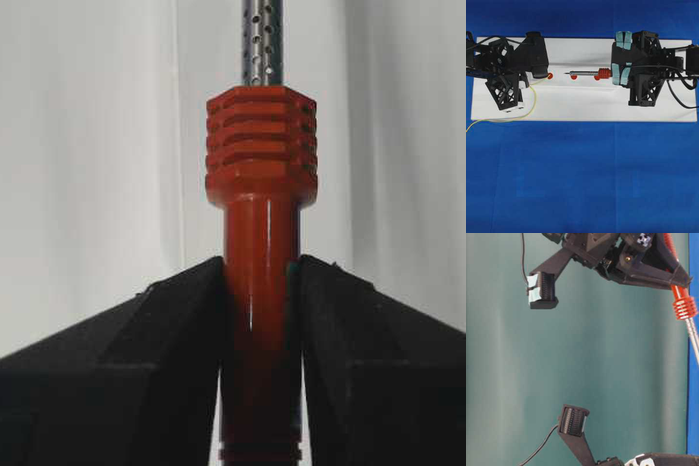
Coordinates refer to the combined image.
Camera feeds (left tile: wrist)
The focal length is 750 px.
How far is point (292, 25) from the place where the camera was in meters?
0.259

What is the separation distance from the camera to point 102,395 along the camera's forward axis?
0.248 ft

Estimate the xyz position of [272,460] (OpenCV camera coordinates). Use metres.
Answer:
(0.008, 0.043, 0.142)

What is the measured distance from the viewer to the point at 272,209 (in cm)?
15.2

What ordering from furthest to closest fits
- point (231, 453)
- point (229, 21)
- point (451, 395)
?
1. point (229, 21)
2. point (231, 453)
3. point (451, 395)

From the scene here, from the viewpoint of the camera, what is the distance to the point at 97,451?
6.8cm

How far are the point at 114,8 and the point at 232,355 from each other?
15.4 centimetres

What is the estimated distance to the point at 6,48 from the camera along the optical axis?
0.253m

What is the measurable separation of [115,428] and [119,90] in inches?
7.86

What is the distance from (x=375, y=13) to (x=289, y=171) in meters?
0.141

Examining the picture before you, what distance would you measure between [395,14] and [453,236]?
8.3 cm

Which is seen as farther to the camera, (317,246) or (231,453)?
(317,246)

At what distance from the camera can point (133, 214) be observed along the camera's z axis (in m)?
0.256

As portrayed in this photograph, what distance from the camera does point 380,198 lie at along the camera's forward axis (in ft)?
0.877

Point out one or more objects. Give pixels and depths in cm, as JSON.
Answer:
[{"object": "orange-red handle", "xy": [260, 284], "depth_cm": 14.8}]

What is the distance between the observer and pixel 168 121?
0.848ft

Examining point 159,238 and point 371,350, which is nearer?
point 371,350

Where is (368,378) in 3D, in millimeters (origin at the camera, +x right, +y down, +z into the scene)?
(14, 15, 78)
